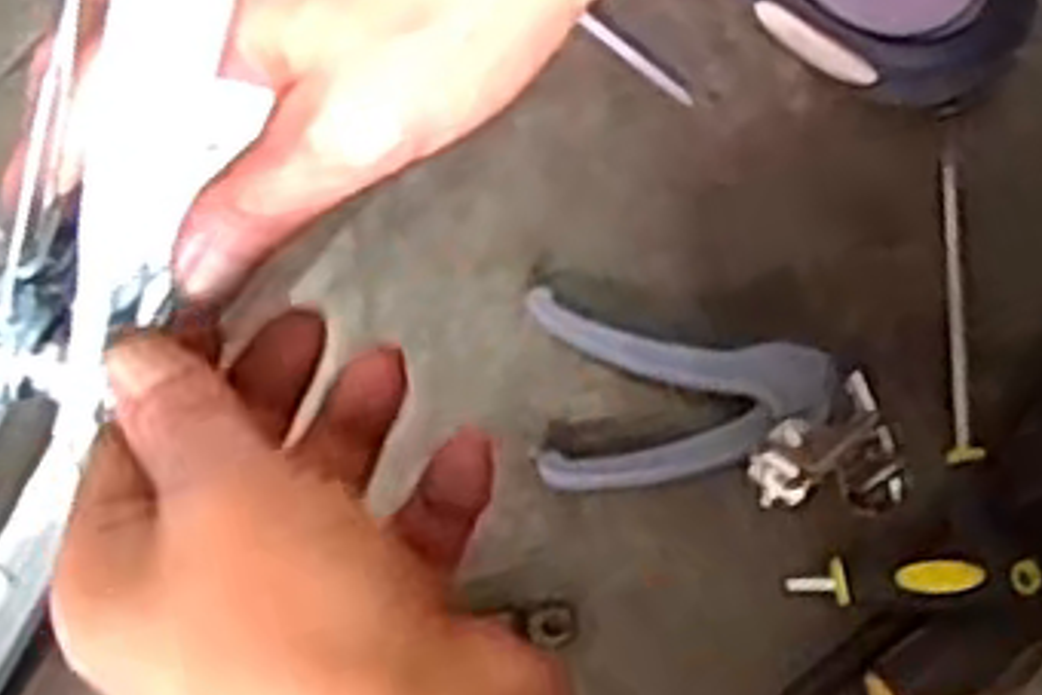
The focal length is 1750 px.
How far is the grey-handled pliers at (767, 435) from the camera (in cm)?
67.5
